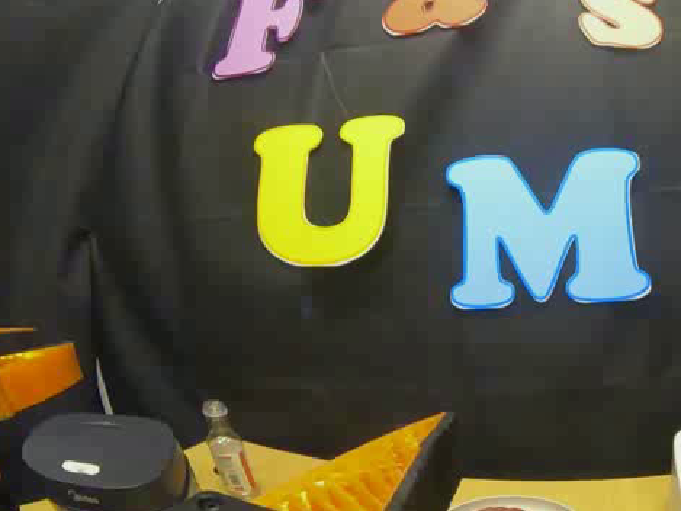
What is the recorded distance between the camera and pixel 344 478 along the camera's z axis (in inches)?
4.39

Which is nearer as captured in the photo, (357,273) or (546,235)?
(546,235)

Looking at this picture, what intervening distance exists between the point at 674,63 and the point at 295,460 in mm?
1174

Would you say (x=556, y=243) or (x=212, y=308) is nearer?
(x=556, y=243)

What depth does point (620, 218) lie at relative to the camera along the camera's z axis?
2.215 ft

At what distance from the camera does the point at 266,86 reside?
973mm

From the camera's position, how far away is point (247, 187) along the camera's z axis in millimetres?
966

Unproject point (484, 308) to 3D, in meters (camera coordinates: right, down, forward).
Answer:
(0.243, 0.105, 0.767)

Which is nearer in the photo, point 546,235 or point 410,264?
point 546,235

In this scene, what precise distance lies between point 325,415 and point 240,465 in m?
0.254

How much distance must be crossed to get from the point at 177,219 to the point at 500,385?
0.779 metres

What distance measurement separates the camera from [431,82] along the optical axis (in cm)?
82.5

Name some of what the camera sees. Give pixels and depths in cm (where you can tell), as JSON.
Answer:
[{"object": "small bottle", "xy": [225, 450], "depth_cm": 68.9}, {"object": "dark rice cooker", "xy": [102, 469]}]

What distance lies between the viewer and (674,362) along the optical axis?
24.67 inches

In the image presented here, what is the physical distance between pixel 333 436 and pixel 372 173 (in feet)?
1.904

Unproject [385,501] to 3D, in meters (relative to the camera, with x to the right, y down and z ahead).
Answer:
(0.003, 0.065, 0.098)

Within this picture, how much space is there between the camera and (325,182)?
89.5 cm

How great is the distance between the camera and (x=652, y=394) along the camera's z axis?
641 millimetres
